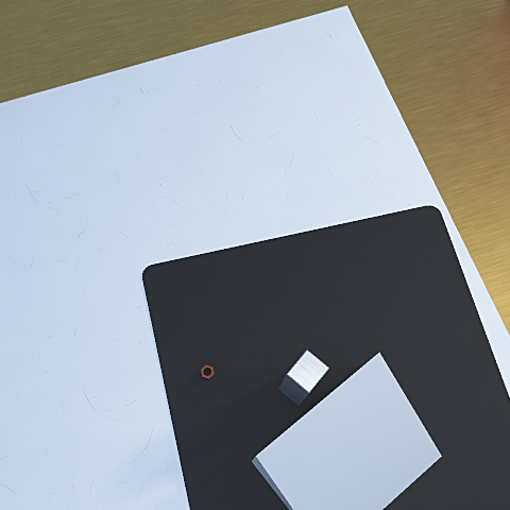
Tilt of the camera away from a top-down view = 20°
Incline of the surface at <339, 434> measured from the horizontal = 32°
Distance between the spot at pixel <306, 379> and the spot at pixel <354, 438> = 0.079 m
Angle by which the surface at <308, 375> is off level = 0°
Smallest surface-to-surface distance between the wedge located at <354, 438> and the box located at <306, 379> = 0.012 m
